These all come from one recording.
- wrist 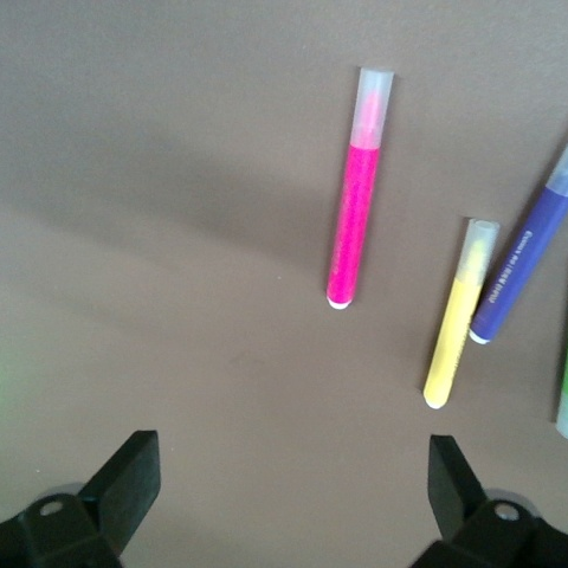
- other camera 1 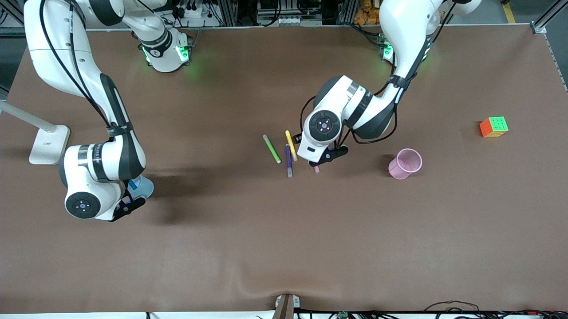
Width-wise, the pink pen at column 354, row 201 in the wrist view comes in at seventeen millimetres.
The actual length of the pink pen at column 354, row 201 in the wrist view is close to one hundred twenty-nine millimetres.
